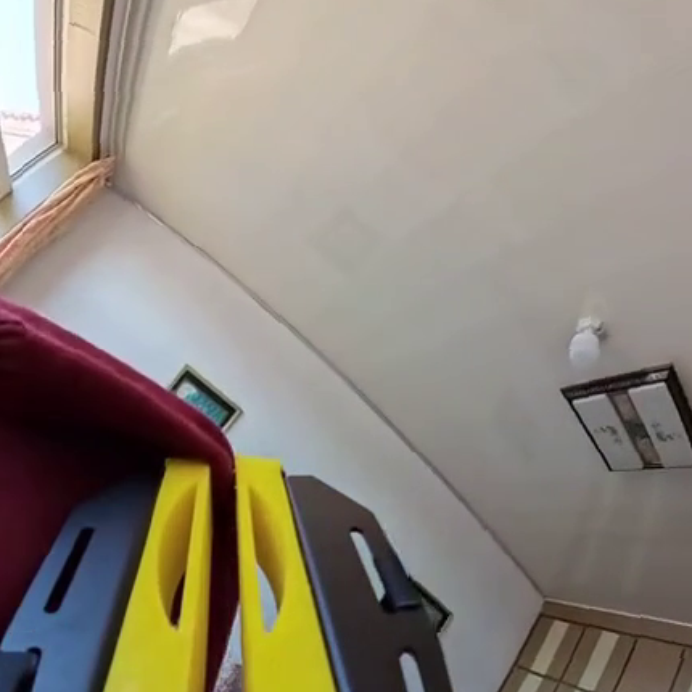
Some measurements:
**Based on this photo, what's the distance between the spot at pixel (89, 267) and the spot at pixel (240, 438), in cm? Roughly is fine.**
About 150 centimetres.

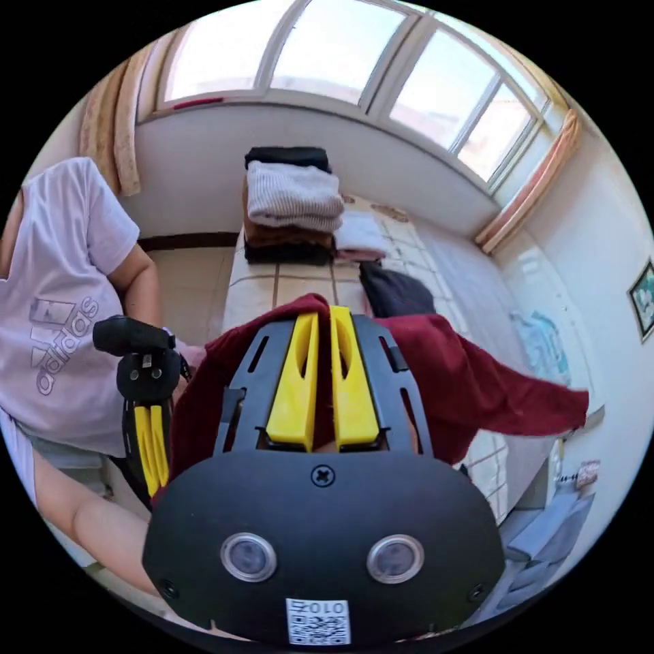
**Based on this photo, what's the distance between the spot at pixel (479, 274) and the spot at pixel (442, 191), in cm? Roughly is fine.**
About 69 centimetres.

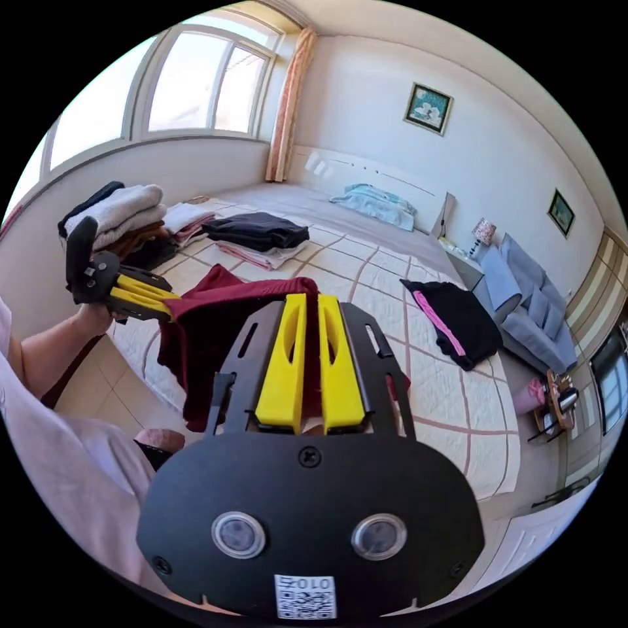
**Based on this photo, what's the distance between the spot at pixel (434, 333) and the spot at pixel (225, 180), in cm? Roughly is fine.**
About 190 centimetres.

